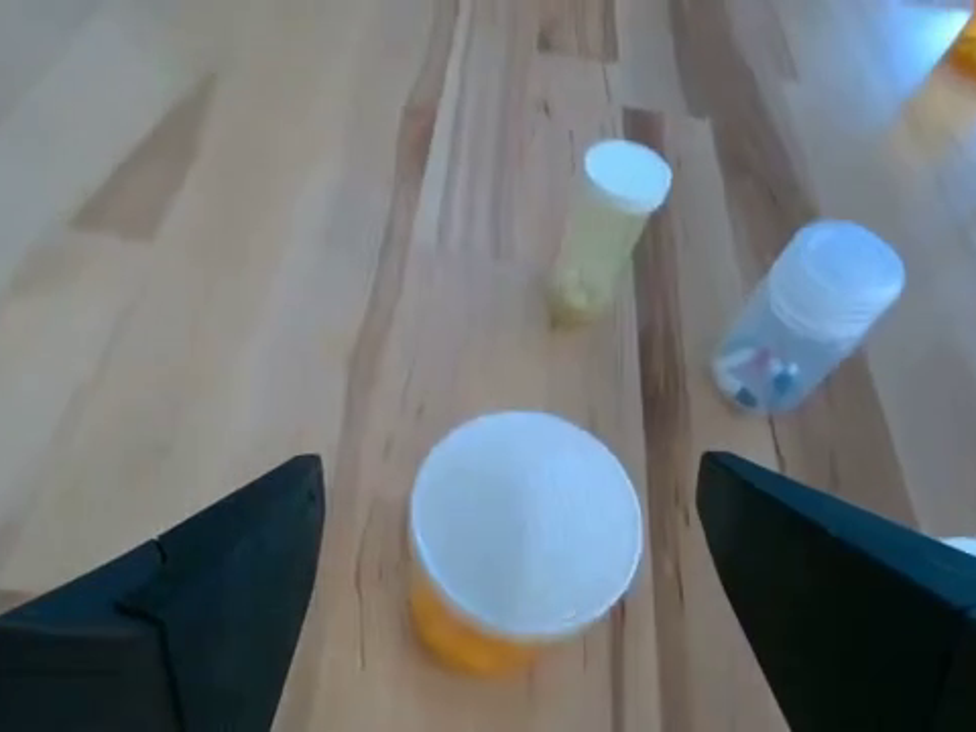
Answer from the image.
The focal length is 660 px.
> Toward which side of the frame must the wide white cap seen at (836, 281) be moved to get to the yellowish bottle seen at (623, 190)? Say left or right.
left
> Can you tell me whether the gripper should move up or down in the image to get away from the wide white cap seen at (836, 281)?
down
